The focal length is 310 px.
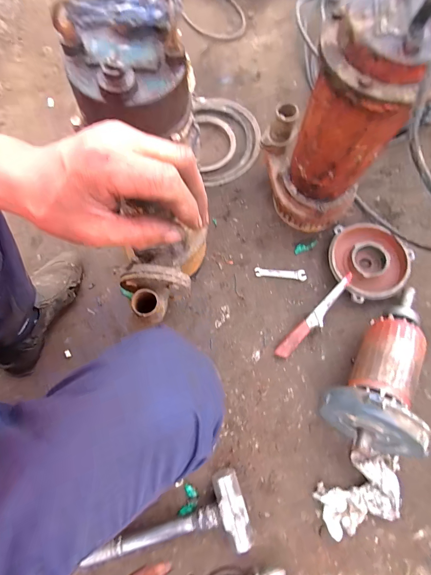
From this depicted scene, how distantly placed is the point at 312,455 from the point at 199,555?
28.7 centimetres

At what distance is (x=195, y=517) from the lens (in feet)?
1.809

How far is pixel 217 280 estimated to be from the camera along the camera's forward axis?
72.6 centimetres

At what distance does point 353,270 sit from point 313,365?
0.805 ft

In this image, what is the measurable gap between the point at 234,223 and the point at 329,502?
2.060 ft

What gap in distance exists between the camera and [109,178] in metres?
0.176

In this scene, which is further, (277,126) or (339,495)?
(277,126)

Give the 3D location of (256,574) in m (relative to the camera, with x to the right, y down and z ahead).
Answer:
(0.073, 0.511, 0.526)

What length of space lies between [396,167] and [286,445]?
74.2cm

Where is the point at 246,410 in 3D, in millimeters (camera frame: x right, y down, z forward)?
(66, 261, 638)

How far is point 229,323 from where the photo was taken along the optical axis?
0.690 meters

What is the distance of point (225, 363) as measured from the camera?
676 millimetres

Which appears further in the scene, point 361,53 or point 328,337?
point 328,337

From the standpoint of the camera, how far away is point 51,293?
0.637 metres

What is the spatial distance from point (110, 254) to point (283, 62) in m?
0.731

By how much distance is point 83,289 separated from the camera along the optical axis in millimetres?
708

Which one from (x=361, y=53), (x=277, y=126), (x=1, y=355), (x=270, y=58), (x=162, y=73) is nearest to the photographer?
(x=162, y=73)

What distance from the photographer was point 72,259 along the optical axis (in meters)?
0.701

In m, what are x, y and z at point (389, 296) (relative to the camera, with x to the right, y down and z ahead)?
(0.388, 0.022, 0.691)

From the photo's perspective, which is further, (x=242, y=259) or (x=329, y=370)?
(x=242, y=259)

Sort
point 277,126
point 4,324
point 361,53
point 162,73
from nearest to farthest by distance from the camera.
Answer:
point 162,73
point 361,53
point 4,324
point 277,126

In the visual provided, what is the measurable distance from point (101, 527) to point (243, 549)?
15.77 inches

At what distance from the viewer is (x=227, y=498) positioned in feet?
1.815
